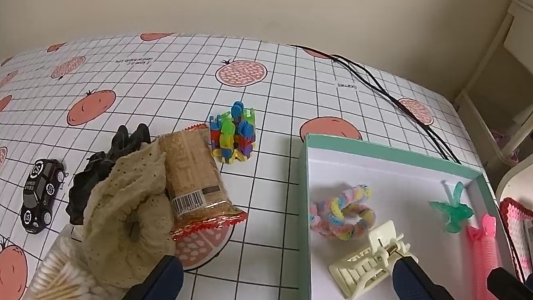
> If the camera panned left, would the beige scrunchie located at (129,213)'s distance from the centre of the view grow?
No.
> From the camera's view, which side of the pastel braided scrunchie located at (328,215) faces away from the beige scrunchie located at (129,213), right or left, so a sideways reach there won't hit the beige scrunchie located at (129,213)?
Right.
